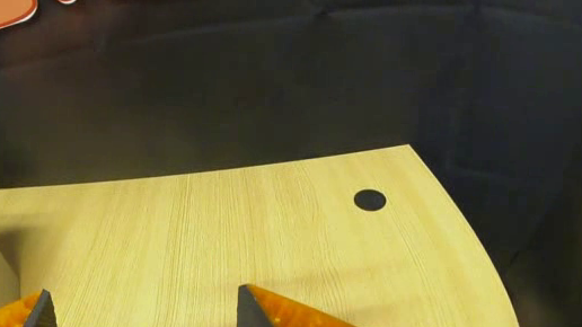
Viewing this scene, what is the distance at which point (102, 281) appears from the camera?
38.0cm

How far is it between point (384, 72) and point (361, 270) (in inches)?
10.85

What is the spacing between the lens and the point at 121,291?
0.369 m

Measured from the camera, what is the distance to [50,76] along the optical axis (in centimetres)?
39.6

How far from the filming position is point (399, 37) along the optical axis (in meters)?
0.445

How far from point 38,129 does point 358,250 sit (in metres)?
0.479

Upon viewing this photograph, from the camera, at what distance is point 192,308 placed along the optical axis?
35.5 cm

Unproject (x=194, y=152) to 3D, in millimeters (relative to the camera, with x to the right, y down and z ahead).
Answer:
(-139, -18, 527)

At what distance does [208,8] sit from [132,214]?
33.0 cm

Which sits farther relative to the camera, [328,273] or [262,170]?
[262,170]

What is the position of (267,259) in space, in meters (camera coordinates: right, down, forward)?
(-0.021, 0.122, 0.416)

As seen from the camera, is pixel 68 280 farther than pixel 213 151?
No

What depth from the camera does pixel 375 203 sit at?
19.36 inches

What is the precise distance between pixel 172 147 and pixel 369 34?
1.069 ft

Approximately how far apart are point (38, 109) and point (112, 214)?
0.678 feet

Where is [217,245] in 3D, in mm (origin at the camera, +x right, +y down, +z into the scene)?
(-85, 112, 437)

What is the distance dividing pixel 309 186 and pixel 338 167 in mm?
65

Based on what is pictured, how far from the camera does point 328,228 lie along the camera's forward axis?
1.506 feet

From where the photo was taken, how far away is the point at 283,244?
1.434 ft

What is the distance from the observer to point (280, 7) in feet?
1.302
